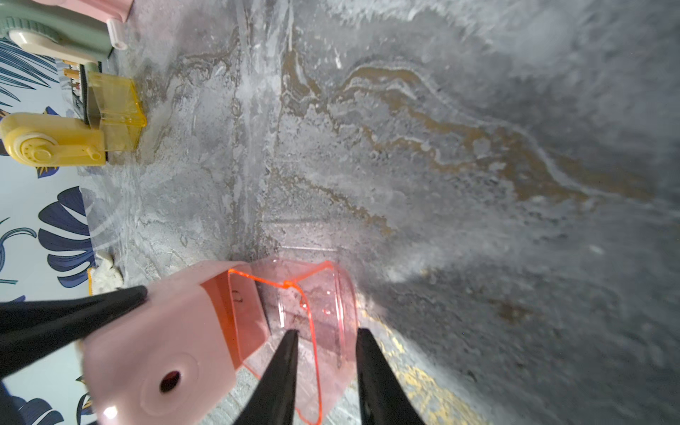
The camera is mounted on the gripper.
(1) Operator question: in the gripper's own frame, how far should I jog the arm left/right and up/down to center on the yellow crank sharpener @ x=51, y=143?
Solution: left by 32.7 cm / up by 2.7 cm
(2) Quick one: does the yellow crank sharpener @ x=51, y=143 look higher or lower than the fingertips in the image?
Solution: higher
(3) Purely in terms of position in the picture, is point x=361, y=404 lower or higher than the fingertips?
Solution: lower
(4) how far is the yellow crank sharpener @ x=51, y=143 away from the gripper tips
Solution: 39.1 cm
